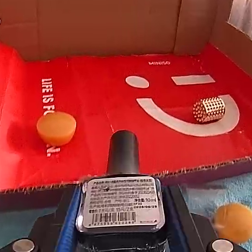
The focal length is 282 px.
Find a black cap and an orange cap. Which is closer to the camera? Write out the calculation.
Black cap: at (123, 151), depth ≈ 14.0 cm
Orange cap: at (56, 127), depth ≈ 26.0 cm
Comparison: 14.0 < 26.0
Answer: black cap
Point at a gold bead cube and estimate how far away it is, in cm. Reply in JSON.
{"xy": [208, 110], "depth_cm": 30.2}
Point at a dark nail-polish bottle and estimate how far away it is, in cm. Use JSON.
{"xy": [120, 218], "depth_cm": 10.1}
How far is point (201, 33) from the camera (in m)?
0.439
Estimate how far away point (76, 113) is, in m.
0.305
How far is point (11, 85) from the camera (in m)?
0.310
